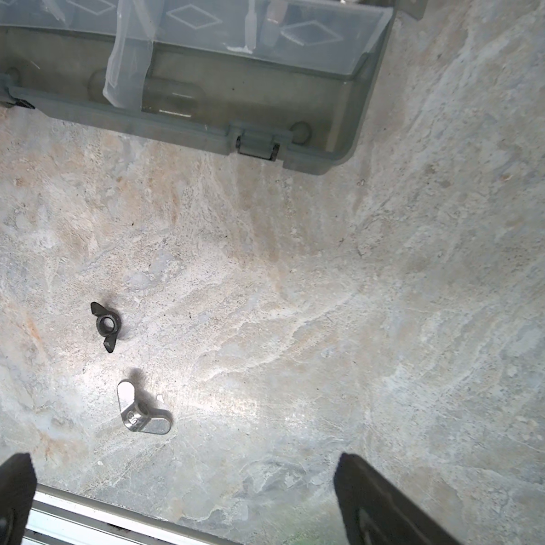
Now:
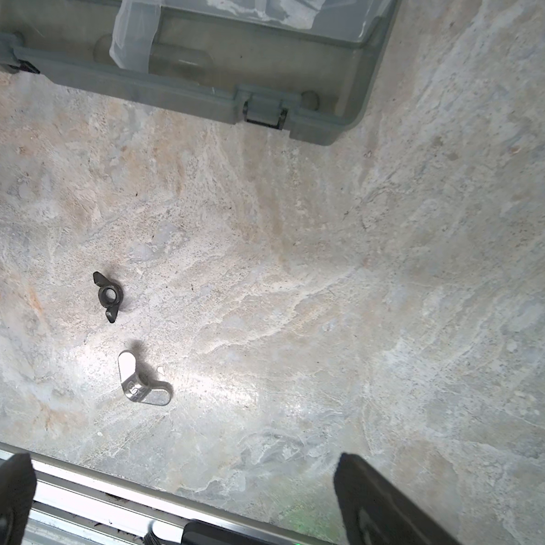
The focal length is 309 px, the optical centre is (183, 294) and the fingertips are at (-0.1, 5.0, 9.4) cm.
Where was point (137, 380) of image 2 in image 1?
[136, 410]
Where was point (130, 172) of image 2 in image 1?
[126, 202]
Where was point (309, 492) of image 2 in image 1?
[312, 521]
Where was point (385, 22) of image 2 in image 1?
[373, 57]
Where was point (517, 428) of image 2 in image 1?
[520, 453]
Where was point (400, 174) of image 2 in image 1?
[393, 202]
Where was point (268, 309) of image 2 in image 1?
[266, 336]
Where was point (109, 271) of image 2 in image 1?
[106, 299]
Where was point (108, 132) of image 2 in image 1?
[103, 163]
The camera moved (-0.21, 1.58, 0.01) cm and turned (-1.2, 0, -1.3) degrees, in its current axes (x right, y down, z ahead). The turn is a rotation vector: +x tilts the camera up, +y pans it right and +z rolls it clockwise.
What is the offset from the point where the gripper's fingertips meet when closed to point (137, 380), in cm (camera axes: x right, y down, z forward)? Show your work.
In image 1: (136, 410)
Lens distortion: small, but non-square pixels can throw off triangulation
Depth ≈ 25.0 cm
Right of the camera ≈ -3.7 cm
Down from the camera ≈ 6.5 cm
From the fingertips = (right, down, depth) - fingertips = (-3.7, 6.5, 25.0) - (-0.1, 5.0, 9.4) = (-3.6, 1.5, 15.6) cm
Between the fingers? no
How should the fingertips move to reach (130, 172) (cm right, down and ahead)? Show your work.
In image 1: (126, 202)
Lens distortion: small, but non-square pixels can throw off triangulation
Depth ≈ 25.1 cm
Right of the camera ≈ -4.3 cm
Down from the camera ≈ -9.3 cm
From the fingertips = (right, down, depth) - fingertips = (-4.3, -9.3, 25.1) - (-0.1, 5.0, 9.4) = (-4.2, -14.3, 15.7) cm
Between the fingers? no
